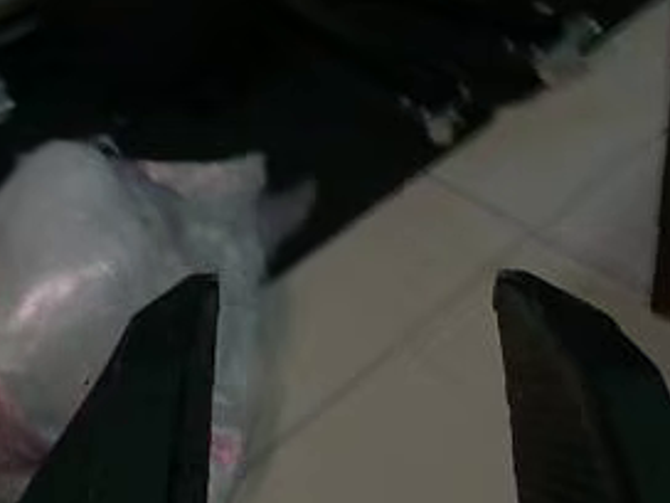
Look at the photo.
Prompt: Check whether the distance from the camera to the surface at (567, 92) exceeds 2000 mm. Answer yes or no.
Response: No

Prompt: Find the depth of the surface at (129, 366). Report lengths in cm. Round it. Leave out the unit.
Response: 9

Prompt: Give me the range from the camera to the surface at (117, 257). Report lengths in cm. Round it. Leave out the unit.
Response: 87

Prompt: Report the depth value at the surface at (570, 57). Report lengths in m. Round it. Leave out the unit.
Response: 1.31

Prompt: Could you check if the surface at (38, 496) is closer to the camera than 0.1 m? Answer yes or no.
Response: Yes

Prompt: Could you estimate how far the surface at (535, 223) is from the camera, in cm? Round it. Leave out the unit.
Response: 115

